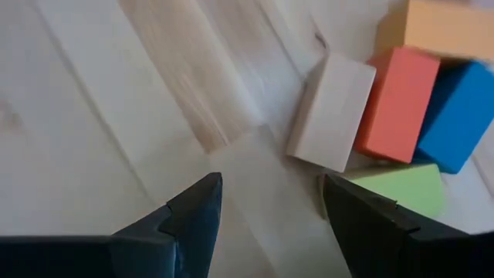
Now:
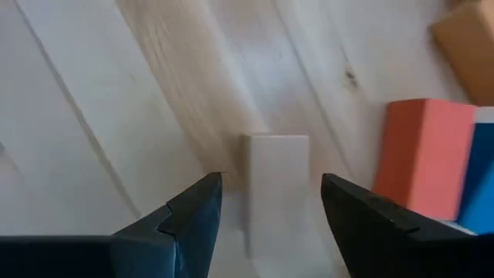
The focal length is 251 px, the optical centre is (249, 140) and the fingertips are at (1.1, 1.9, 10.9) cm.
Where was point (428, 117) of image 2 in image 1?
[393, 65]
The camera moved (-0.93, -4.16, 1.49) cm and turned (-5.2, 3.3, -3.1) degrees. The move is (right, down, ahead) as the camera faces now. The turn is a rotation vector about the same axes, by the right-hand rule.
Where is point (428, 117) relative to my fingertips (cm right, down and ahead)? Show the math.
Match in image 1: (393, 65)
Lens distortion: small
Corrected for the turn = (393, 65) rotated by (5.2, -3.3, 3.1) degrees = (383, 50)
Disparity in y = 50 - 117 = -67 px
Pixels from centre = 50 - 140 = -90 px
Depth = (focal length · move down - pixels from centre · move ahead) / disparity = (251 · (-4.16) - (-90) · 1.49) / (-67) = (-1044.16 - (-134.1)) / (-67) = -910.06 / (-67) = 13.6 cm
Right of the camera ≈ 9.9 cm
Down from the camera ≈ -1.2 cm
From the fingertips = (right, down, depth) - fingertips = (9.9, -1.2, 13.6) - (1.1, 1.9, 10.9) = (8.8, -3.1, 2.7) cm
Between the fingers? no
